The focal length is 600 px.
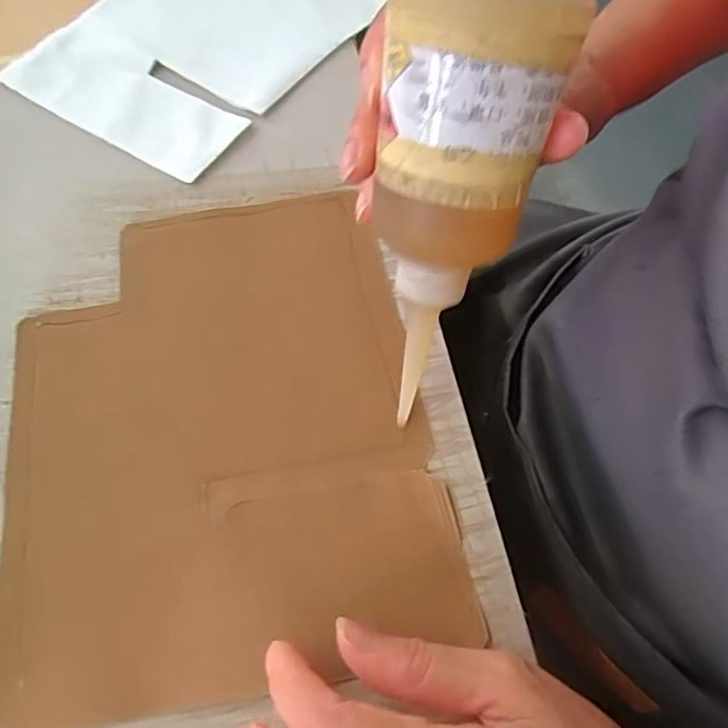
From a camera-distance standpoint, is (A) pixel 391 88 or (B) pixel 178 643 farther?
(B) pixel 178 643

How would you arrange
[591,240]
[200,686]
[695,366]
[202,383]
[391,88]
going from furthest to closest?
1. [591,240]
2. [202,383]
3. [695,366]
4. [200,686]
5. [391,88]

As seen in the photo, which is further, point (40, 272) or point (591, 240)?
point (591, 240)

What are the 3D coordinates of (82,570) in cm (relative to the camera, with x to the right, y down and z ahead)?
(-11.7, 8.6, 24.7)

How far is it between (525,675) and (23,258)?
31.3 cm

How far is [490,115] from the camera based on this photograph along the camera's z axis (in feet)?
0.61

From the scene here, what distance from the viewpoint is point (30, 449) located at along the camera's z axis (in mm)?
273

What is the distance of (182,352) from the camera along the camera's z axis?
0.979 feet

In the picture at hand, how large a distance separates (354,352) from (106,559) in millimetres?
146

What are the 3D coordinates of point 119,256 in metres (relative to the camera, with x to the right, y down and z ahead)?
(-0.136, -0.060, 0.325)

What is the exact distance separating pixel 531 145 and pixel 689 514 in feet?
0.54

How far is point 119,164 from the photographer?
1.174ft

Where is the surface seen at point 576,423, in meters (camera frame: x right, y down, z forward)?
(0.107, 0.030, 0.314)

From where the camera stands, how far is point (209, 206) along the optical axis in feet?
1.13

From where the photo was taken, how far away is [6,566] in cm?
25.1

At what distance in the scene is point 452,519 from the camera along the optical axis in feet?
0.87

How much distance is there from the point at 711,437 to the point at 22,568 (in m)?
0.29

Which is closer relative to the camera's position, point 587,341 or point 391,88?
point 391,88

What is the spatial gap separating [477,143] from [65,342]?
0.745 feet

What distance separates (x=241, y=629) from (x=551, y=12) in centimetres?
24.0

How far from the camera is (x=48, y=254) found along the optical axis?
1.060ft

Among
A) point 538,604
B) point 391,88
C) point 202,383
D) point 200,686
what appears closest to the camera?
point 391,88

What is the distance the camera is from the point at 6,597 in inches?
9.63
